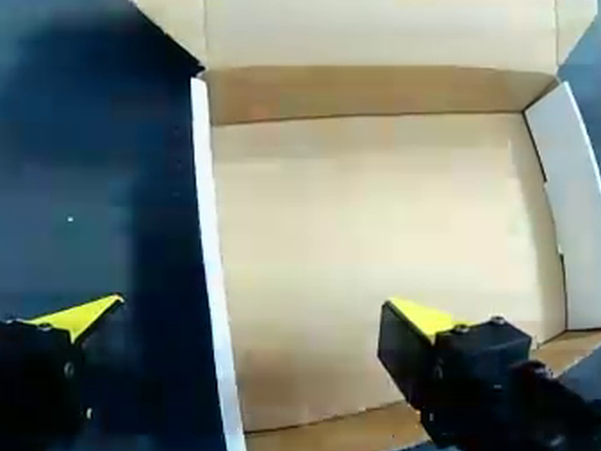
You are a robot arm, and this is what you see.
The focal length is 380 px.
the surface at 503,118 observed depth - 18.9 cm
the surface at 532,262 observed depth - 17.7 cm
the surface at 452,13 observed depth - 13.2 cm
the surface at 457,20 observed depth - 13.4 cm
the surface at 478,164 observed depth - 17.9 cm
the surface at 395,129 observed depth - 17.2 cm
